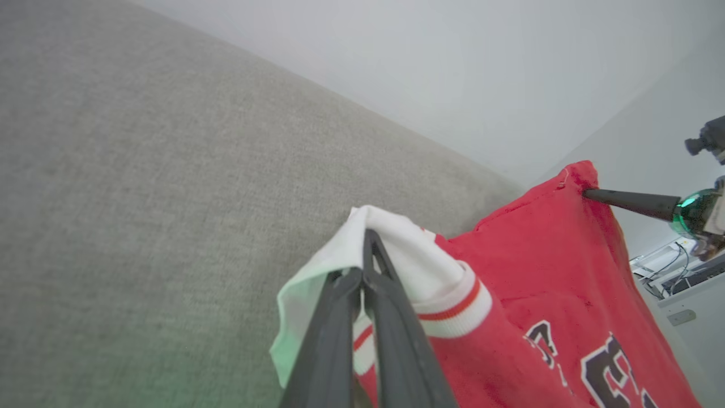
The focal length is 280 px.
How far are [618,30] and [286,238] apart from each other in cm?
68.4

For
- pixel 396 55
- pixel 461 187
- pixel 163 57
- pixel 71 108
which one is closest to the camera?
pixel 71 108

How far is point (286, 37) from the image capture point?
452 mm

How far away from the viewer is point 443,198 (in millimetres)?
266

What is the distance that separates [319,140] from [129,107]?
0.126 metres

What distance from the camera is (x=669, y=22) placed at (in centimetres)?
47.6

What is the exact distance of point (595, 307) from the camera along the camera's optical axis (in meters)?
0.229

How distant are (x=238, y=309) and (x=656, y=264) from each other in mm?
2109

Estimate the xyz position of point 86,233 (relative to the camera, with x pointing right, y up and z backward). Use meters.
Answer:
(-0.115, -0.017, -0.114)

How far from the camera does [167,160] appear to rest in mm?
155

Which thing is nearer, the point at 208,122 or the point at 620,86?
the point at 208,122

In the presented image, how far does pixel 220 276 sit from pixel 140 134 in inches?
3.91

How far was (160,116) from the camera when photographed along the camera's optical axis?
0.174m

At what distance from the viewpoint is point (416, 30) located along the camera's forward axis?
46.7 centimetres

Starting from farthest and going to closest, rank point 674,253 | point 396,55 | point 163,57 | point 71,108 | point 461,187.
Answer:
point 674,253 → point 396,55 → point 461,187 → point 163,57 → point 71,108

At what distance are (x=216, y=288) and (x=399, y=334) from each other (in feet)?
0.313

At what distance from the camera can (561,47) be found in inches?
19.77

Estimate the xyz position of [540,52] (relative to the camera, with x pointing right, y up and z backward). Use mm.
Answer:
(331, 258, -507)

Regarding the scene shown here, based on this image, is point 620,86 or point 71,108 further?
point 620,86

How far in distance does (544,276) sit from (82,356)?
0.938 feet

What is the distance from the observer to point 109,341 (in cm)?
9.6

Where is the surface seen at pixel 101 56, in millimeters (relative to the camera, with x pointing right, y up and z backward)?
(-181, 96, -189)

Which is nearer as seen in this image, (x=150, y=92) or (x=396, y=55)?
(x=150, y=92)
